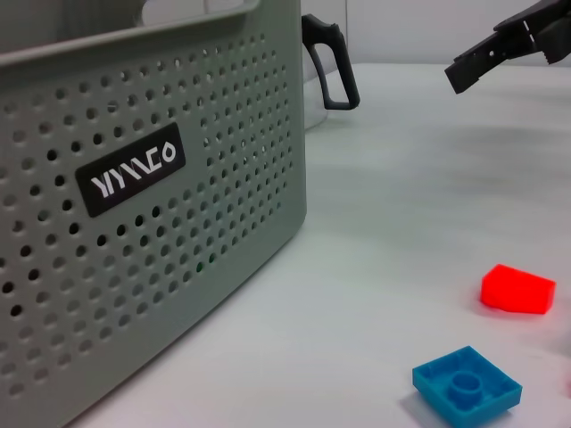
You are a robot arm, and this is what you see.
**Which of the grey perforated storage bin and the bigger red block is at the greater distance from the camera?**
the bigger red block

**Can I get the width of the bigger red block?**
approximately 2.2cm

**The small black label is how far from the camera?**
approximately 22.5cm

